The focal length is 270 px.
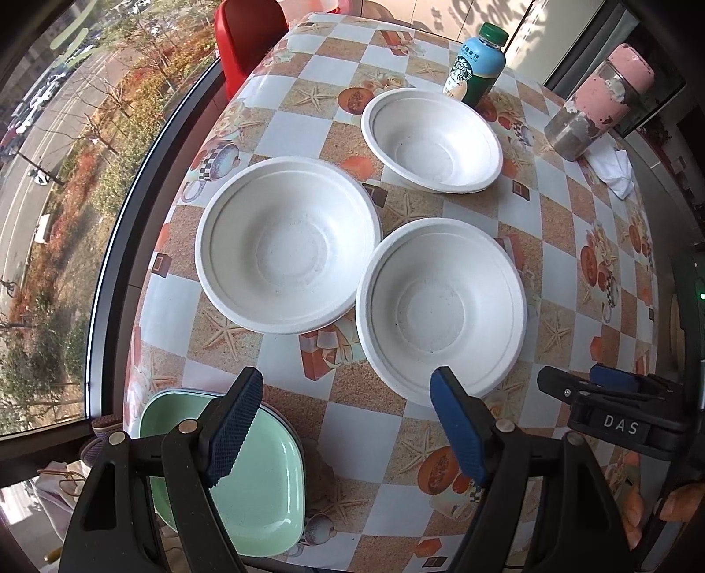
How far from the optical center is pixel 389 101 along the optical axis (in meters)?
0.201

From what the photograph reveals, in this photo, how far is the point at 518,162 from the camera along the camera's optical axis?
245 mm

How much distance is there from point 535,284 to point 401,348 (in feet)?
0.517

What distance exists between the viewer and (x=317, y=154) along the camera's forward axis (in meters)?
0.230

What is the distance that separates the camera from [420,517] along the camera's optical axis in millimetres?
188

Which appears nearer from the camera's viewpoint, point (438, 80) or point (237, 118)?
point (237, 118)

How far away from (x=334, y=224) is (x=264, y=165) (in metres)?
0.073

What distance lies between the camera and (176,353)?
0.195 metres

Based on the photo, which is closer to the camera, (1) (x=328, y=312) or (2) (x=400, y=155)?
(1) (x=328, y=312)

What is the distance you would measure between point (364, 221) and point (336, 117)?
0.497ft

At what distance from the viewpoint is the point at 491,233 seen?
0.228 m

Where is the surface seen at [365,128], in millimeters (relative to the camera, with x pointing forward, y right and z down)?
(189, 15, -140)

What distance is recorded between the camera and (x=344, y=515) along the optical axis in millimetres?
186

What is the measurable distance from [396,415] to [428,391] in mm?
51

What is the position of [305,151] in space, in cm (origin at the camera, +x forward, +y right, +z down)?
(22.9, -3.9, -14.1)

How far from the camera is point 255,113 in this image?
22.6cm

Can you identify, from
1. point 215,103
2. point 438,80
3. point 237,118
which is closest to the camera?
point 237,118

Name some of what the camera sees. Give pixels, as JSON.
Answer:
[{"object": "crumpled white tissue", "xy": [614, 169]}, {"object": "pink-lidded jar", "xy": [594, 103]}, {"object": "red chair", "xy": [247, 39]}]
